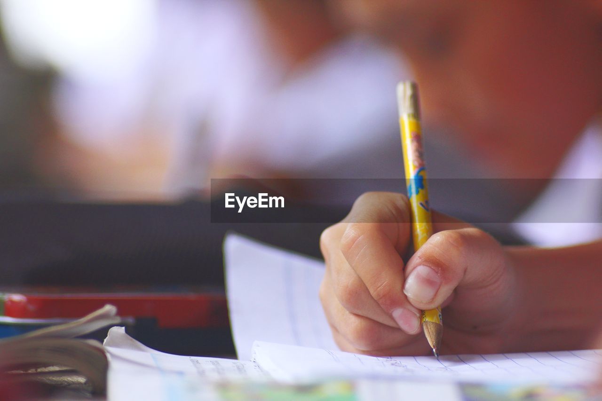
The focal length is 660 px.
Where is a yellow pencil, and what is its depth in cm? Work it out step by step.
Pixel: (416, 190)
Edges: (404, 82), (438, 356)
Apparent size = √((438 - 404)² + (356 - 82)²) = 276 px
True size ≈ 12.5 cm
Depth = focal length · true size / apparent size = 660 · 12.5 / 276 = 29.9 cm
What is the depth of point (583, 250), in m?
0.347
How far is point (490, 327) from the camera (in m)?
0.309
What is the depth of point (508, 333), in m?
0.312
